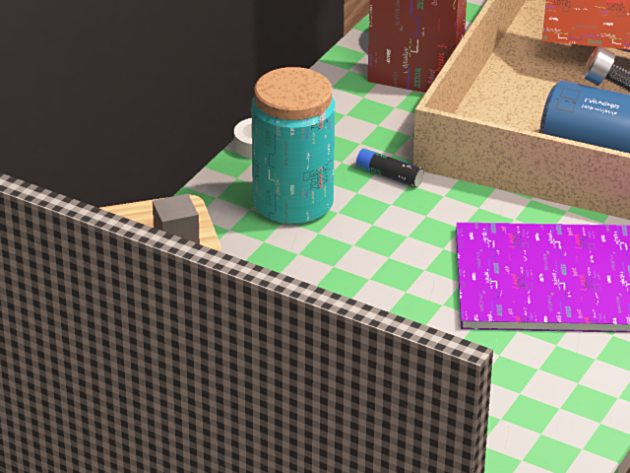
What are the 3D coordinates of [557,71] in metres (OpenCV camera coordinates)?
(0.270, -0.183, 2.429)

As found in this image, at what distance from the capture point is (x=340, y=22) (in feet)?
10.425

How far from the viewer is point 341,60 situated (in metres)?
2.449

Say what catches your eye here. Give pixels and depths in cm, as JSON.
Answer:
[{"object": "battery", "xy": [390, 168], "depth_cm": 225.3}, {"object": "jar", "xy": [292, 145], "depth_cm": 213.8}]

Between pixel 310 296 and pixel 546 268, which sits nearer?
pixel 310 296

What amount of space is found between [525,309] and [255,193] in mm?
310

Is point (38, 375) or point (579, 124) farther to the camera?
point (579, 124)

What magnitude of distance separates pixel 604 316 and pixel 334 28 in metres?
1.185

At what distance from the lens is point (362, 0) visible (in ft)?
13.709

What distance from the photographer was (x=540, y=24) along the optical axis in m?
2.509

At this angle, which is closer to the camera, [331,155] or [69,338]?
[69,338]

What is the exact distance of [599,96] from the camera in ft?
7.375

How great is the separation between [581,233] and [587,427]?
0.277 metres

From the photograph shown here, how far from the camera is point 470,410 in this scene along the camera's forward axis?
4.890 feet

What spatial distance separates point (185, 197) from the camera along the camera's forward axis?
1.990 m

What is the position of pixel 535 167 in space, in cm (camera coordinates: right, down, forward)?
(22.4, -7.1, 222.0)

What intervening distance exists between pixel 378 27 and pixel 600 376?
536mm

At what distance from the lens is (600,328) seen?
2068mm
